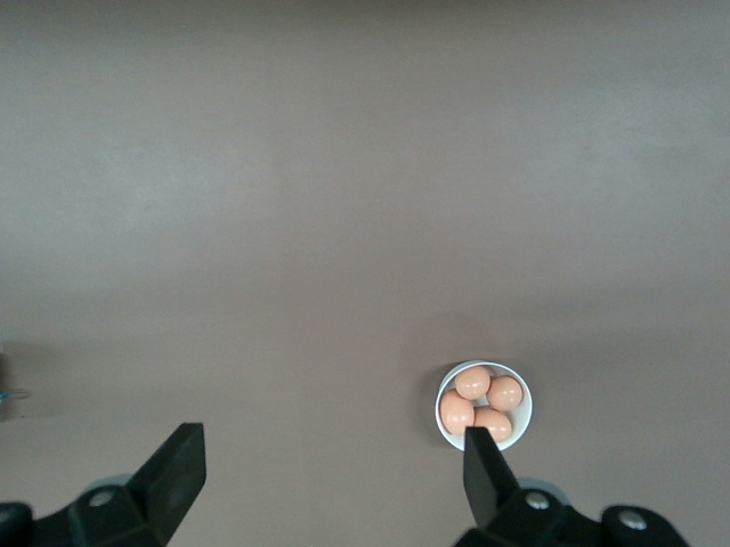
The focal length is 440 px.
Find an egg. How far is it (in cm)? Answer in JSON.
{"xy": [457, 410], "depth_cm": 54.0}
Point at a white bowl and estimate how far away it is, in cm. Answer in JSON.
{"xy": [520, 415], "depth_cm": 55.4}
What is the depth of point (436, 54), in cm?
53.3
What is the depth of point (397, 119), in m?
0.543
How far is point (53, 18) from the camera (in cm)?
52.6
